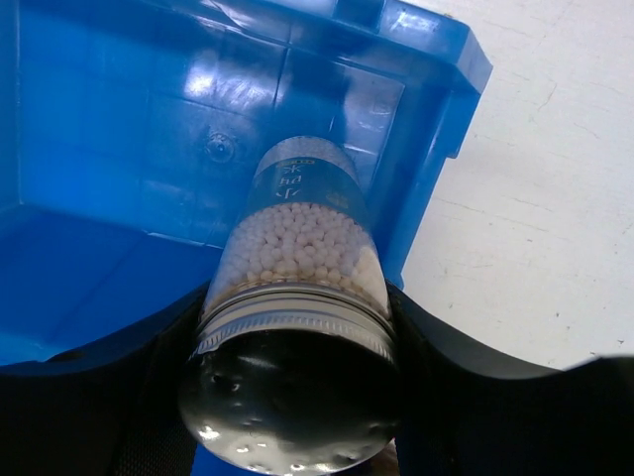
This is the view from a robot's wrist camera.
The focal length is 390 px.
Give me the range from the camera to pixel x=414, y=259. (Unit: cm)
25.9 cm
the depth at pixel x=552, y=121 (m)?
0.228 m
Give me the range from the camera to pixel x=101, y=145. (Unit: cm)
22.0 cm
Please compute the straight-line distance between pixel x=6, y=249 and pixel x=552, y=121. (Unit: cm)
30.6 cm
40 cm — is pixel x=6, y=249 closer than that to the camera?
Yes
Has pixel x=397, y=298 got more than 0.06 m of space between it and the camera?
Yes
